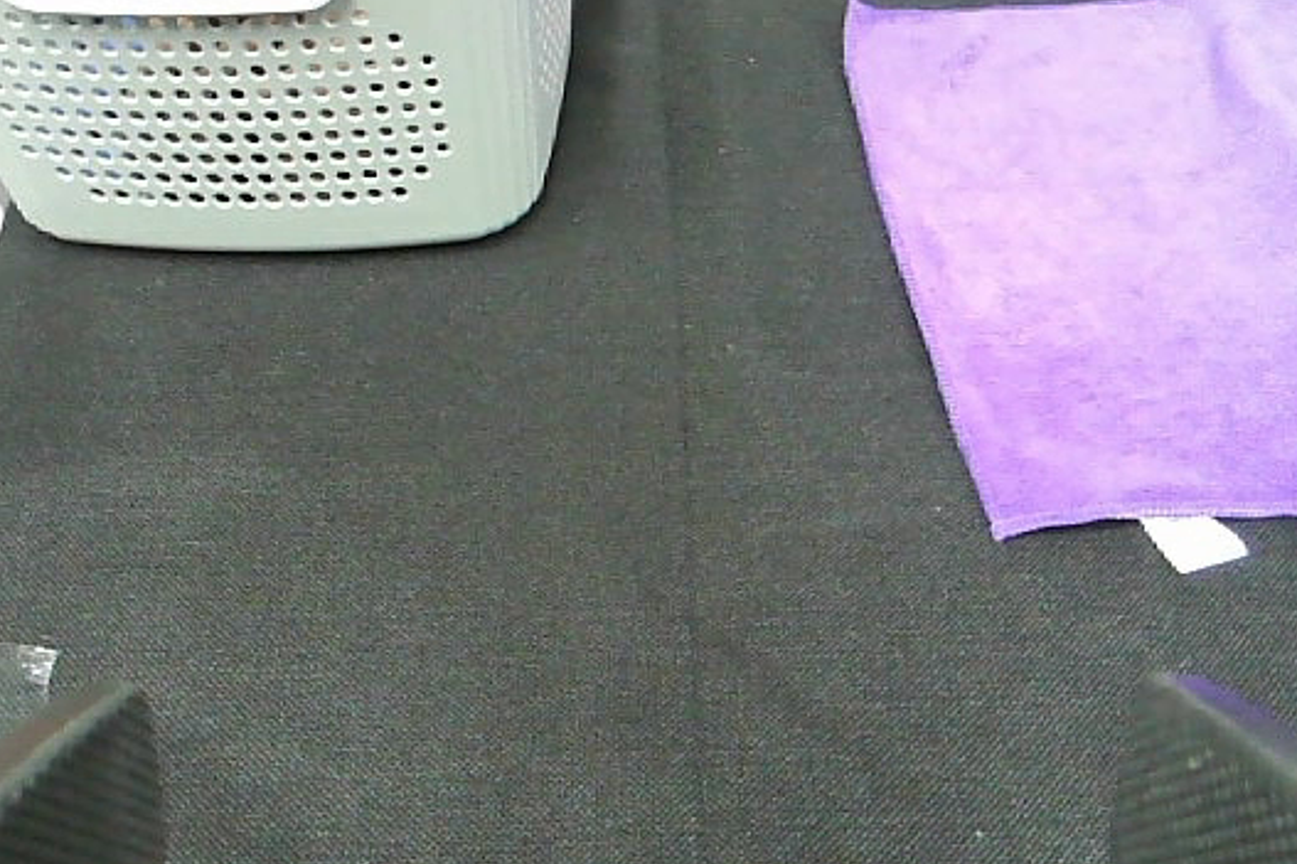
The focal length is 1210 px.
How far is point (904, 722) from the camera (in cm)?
33.7
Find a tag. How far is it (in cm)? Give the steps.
Location: (1199, 545)
Endpoints: (1155, 545), (1244, 545)
Size in pixels = 1244 − 1155 = 89 px
Physical size ≈ 2.7 cm
Depth = focal length × physical size / size in pixels = 1210 × 2.7 / 89 = 36.7 cm
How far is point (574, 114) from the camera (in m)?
0.512
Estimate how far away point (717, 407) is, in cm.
40.9
